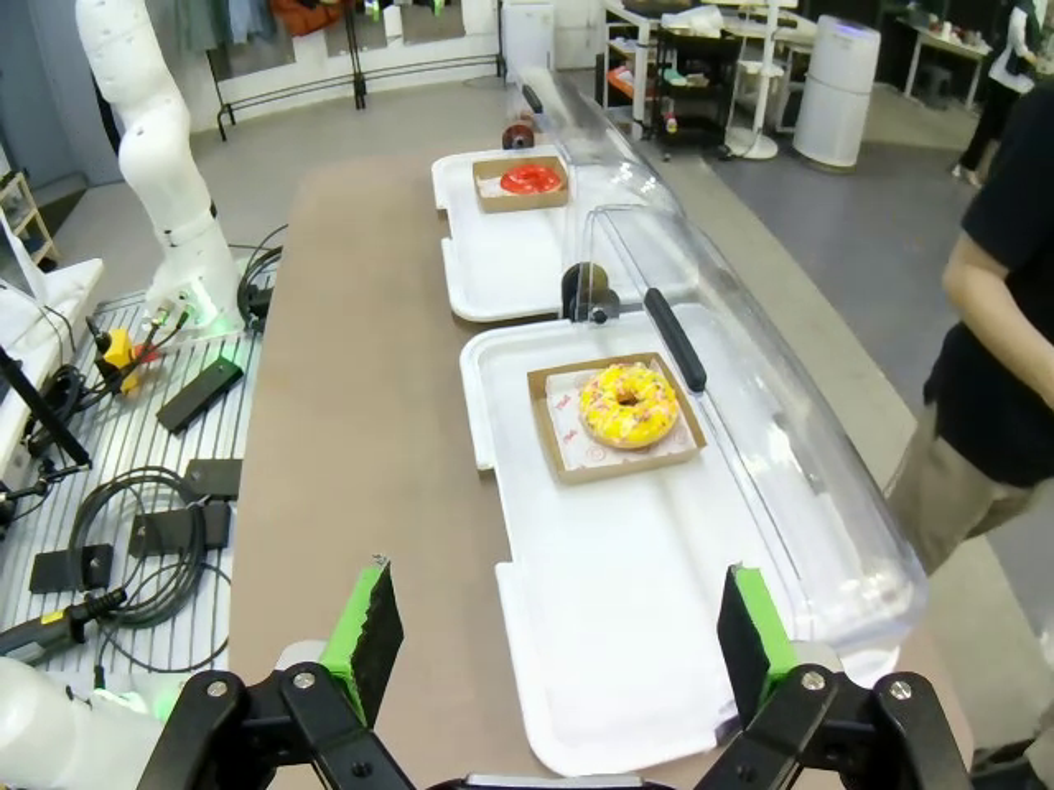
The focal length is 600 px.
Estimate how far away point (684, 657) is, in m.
0.418
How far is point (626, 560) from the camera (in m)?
0.478
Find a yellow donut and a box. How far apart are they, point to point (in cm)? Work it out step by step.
Yellow donut: at (628, 404), depth: about 57.2 cm
Box: at (638, 460), depth: about 52.7 cm
Difference in the image plane: about 5.0 cm
Depth difference = 57.2 - 52.7 = 4.5 cm
Distance = sqrt(difference in the image plane^2 + depth difference^2) = sqrt(5.0^2 + 4.5^2) = 6.7 cm
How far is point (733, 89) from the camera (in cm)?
277.7
